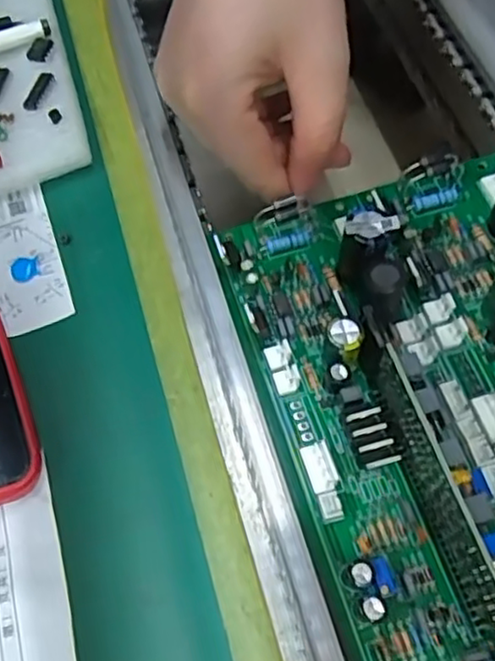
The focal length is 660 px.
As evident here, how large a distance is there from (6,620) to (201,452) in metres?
0.079

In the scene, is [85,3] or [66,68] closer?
[66,68]

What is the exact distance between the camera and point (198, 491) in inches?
8.31

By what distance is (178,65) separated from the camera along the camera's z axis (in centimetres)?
23.4

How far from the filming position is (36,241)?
25.7 centimetres

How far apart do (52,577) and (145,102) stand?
7.79 inches

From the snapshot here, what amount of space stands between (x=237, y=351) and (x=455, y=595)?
103mm

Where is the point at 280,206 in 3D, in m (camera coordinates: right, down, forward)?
(0.012, -0.048, 0.257)

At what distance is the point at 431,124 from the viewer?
1.422ft

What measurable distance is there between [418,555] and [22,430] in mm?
132

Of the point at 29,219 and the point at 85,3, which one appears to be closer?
the point at 29,219

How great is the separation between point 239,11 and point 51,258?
113 mm

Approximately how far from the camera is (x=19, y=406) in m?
0.218

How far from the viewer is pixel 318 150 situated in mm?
253

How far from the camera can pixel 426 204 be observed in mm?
271

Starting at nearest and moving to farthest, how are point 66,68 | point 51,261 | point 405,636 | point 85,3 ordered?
point 405,636 → point 51,261 → point 66,68 → point 85,3

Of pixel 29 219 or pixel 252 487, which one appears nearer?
pixel 252 487

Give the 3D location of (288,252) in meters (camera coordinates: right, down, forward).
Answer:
(0.015, -0.031, 0.264)

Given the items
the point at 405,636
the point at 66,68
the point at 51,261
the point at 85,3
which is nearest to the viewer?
the point at 405,636

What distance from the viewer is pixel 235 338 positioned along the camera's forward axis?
244 millimetres

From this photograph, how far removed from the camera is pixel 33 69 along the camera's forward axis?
0.280 metres

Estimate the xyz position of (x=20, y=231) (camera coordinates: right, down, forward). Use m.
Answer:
(-0.093, -0.040, 0.260)

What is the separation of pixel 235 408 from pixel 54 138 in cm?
13.2
